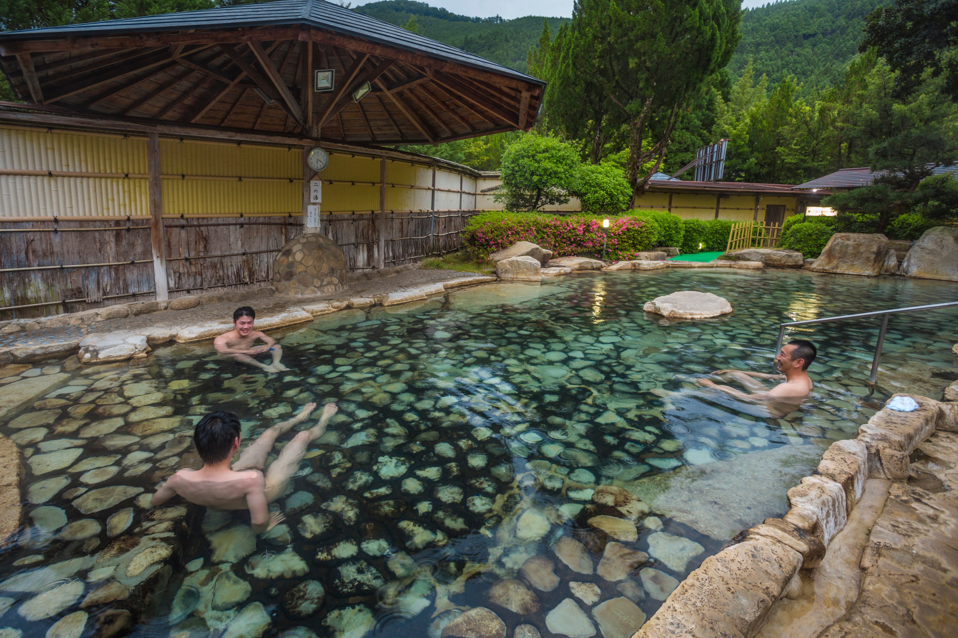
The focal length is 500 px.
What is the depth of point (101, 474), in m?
3.40
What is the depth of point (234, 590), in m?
2.51
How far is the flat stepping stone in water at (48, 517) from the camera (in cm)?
295.5
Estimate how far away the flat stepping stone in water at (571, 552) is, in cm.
279.7
